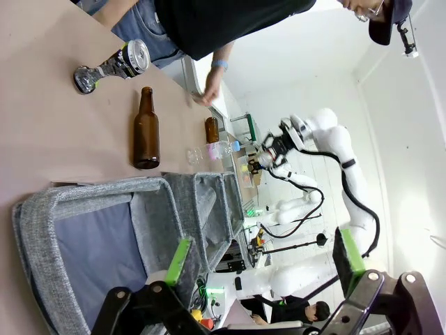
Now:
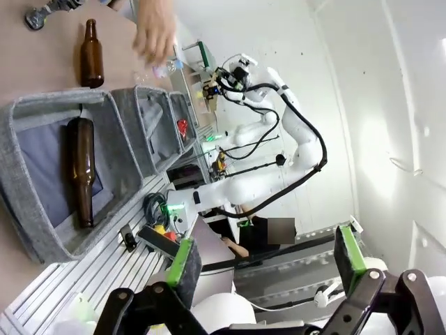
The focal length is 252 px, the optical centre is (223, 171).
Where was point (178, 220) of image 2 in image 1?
[215, 304]
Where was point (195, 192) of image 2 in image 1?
[237, 278]
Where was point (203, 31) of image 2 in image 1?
[250, 101]
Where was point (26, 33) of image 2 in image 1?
[74, 97]
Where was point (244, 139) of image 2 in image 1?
[287, 218]
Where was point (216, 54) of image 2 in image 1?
[261, 125]
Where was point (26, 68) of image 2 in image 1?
[71, 140]
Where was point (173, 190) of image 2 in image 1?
[213, 272]
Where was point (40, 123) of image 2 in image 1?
[84, 210]
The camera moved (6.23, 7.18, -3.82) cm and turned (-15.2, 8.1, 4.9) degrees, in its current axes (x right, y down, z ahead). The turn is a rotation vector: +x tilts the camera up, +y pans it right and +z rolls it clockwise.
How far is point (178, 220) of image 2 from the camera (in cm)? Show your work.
In image 1: (215, 304)
Lens distortion: too large to triangulate
Depth by eye ≈ 110.6 cm
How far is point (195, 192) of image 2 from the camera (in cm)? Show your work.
In image 1: (237, 278)
Lens distortion: too large to triangulate
Depth by eye ≈ 109.1 cm
